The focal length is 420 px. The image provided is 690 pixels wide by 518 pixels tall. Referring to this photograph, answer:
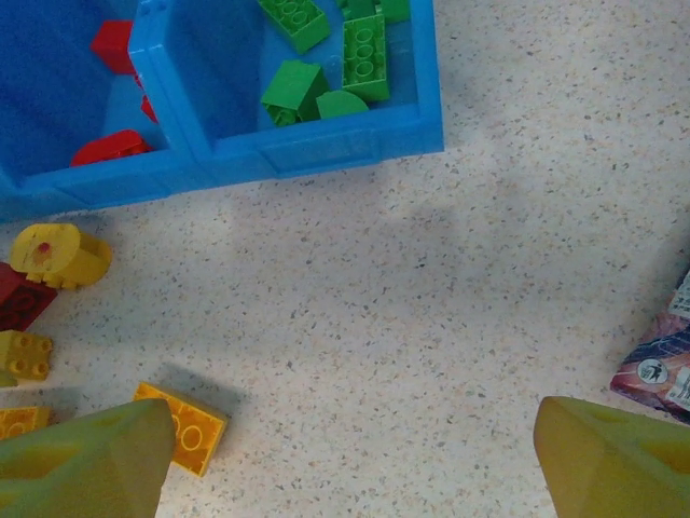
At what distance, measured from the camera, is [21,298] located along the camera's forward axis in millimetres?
307

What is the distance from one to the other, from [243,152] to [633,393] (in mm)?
243

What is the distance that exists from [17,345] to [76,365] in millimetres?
38

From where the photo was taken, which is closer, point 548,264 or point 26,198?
point 548,264

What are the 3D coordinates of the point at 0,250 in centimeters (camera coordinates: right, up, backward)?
(-29.8, 1.1, -35.9)

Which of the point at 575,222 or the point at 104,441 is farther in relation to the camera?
the point at 575,222

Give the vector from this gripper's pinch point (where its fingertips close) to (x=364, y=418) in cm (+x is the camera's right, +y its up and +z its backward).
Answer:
(0.9, -5.3, -14.7)

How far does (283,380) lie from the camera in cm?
25.9

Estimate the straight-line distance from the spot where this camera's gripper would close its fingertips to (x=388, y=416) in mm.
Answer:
155

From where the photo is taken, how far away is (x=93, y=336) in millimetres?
305

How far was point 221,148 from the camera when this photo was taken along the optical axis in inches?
10.26

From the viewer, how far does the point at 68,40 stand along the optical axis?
348 mm

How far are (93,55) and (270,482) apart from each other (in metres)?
0.38

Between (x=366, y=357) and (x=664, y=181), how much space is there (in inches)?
8.02

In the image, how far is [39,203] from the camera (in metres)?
0.31

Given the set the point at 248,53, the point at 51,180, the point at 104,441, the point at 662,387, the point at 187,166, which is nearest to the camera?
the point at 104,441

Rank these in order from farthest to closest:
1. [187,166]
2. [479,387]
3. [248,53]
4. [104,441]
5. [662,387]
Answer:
[248,53] > [187,166] > [479,387] > [662,387] > [104,441]

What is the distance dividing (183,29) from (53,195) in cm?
15.3

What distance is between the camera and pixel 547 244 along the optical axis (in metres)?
0.25

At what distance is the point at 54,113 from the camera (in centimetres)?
33.0

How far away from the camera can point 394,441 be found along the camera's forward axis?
232mm

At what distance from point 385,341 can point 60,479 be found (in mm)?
203

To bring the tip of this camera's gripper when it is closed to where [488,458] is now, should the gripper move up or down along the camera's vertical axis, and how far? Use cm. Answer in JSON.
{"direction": "down", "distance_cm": 6.7}

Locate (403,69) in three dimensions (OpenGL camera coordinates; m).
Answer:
(0.043, 0.144, -0.313)

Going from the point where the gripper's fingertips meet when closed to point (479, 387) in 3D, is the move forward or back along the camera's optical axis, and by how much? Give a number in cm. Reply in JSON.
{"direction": "forward", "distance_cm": 13.8}

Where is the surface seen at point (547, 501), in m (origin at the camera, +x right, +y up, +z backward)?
(0.098, -0.117, -0.205)

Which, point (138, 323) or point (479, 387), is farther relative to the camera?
point (138, 323)
